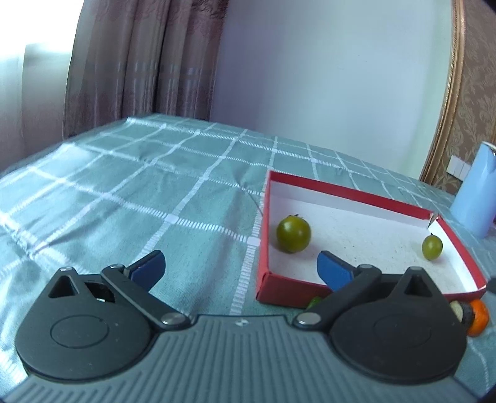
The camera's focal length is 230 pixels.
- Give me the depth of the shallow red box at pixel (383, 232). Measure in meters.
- Approx. 0.287 m.
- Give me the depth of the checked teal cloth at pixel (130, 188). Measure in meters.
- Approx. 0.274 m.
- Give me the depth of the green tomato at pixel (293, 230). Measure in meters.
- Approx. 0.214 m.
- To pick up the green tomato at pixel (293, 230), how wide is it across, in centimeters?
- Approx. 3.3 cm.
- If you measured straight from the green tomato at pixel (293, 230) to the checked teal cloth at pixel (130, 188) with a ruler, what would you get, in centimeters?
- Approx. 20.6 cm.
